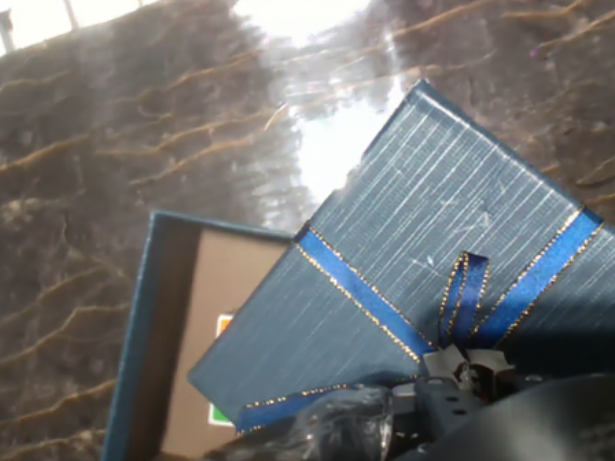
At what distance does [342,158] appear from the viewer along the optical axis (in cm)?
37.1

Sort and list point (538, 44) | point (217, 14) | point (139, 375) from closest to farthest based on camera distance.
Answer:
1. point (139, 375)
2. point (538, 44)
3. point (217, 14)

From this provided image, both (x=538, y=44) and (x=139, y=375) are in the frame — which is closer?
(x=139, y=375)

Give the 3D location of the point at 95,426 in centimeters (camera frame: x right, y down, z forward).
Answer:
(-12.7, 11.8, 38.7)

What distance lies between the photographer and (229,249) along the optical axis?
1.233 ft

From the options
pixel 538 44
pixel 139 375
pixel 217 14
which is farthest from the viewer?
pixel 217 14

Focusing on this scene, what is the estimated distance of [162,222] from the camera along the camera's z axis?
319 millimetres

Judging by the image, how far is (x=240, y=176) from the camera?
1.242 ft

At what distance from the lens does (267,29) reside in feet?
1.242

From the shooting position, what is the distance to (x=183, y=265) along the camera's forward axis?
14.20 inches

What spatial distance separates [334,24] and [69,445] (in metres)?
0.300

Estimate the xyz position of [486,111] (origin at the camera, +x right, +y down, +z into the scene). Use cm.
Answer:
(10.5, -7.0, 36.0)

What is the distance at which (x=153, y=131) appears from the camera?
1.269ft

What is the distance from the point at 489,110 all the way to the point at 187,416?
0.254 meters

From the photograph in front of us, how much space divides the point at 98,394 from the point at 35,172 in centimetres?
14.1

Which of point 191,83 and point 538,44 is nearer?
point 538,44

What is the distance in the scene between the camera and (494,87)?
0.359 m

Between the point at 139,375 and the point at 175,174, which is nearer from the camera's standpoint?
the point at 139,375

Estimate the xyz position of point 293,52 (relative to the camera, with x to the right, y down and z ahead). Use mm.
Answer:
(-9, -107, 376)

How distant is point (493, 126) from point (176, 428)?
0.849ft

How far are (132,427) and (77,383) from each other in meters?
0.076

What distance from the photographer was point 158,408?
36.5cm

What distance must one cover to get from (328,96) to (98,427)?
24.2 cm
